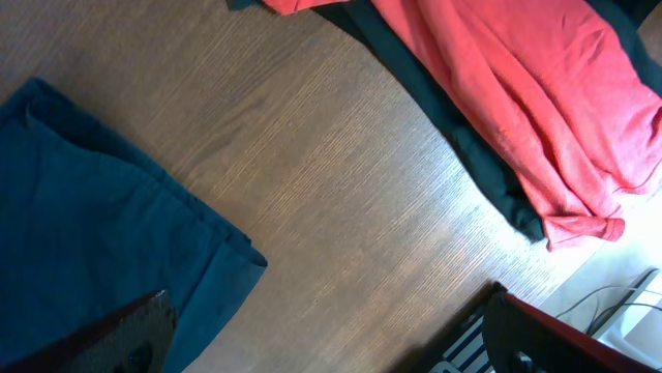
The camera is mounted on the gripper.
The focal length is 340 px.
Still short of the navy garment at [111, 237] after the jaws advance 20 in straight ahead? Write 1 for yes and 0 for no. 0
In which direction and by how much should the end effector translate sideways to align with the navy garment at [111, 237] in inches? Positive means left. 8.8
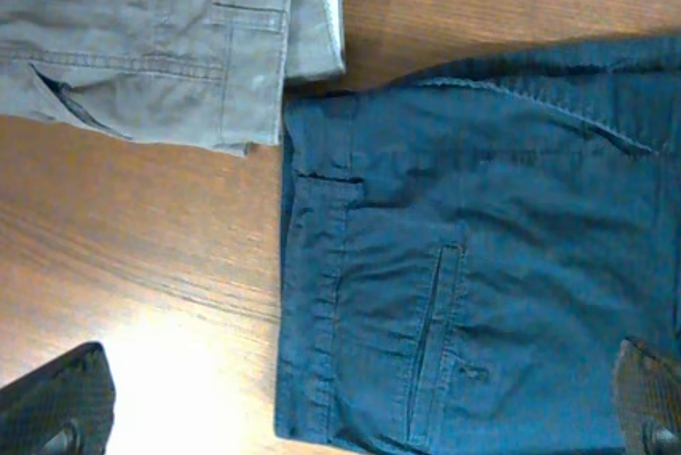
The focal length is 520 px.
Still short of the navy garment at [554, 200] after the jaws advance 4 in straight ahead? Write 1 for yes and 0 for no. 1
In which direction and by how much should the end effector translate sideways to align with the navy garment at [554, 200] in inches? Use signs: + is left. -4.5
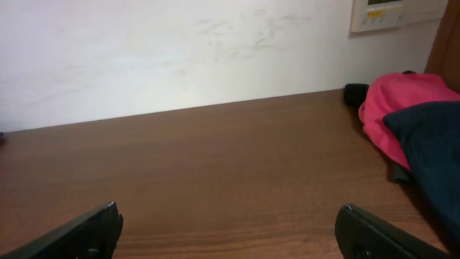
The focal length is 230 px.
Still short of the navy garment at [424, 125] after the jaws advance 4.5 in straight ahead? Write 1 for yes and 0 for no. 1
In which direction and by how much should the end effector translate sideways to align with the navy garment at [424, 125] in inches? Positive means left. -11.4
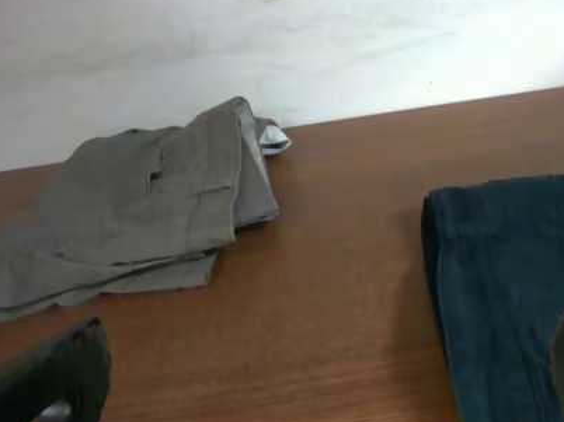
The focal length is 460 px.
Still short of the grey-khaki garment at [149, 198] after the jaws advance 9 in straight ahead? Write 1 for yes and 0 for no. 1
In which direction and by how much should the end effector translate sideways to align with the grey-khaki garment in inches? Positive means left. 6.8
